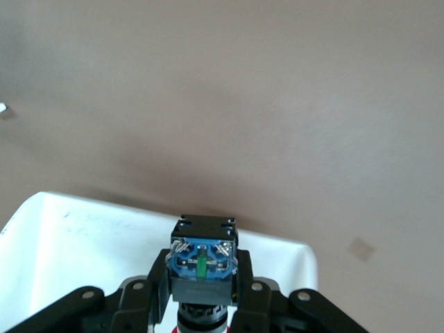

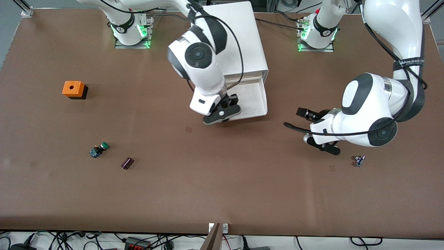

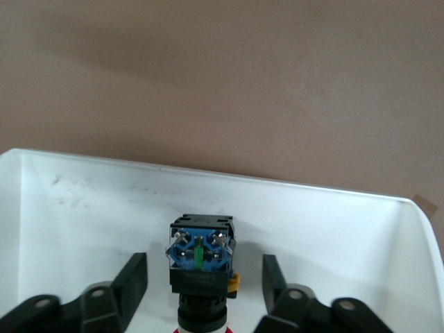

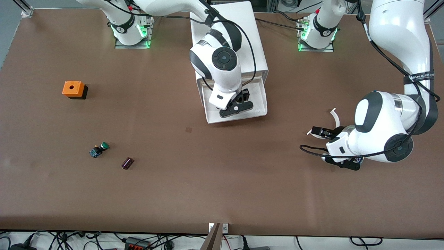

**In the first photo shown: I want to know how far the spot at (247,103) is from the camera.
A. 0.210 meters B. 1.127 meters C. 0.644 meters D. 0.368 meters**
D. 0.368 meters

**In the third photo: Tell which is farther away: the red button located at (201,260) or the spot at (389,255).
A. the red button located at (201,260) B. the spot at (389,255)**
B. the spot at (389,255)

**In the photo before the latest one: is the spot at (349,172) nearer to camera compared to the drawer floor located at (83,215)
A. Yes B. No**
B. No

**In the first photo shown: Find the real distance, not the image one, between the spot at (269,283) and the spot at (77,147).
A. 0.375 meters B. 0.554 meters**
A. 0.375 meters

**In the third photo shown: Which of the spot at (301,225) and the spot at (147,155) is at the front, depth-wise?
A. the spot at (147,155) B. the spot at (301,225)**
B. the spot at (301,225)

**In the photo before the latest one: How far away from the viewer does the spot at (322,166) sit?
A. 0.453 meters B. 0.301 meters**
B. 0.301 meters

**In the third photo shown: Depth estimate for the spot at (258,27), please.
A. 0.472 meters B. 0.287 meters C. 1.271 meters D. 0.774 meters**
B. 0.287 meters

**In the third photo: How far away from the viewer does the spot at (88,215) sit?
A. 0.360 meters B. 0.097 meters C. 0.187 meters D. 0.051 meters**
C. 0.187 meters

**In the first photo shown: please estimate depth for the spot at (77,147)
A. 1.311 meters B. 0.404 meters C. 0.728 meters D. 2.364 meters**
B. 0.404 meters

